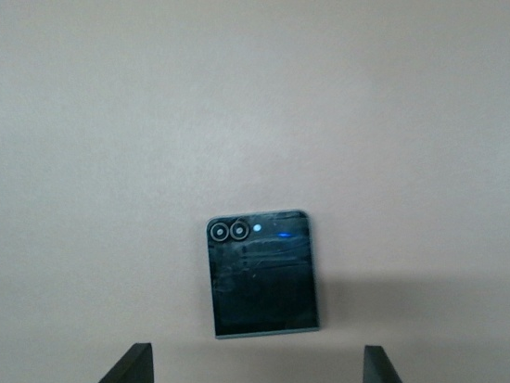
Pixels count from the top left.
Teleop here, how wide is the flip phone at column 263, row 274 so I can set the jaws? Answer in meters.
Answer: 0.07 meters
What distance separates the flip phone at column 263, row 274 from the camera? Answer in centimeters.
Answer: 24 centimeters
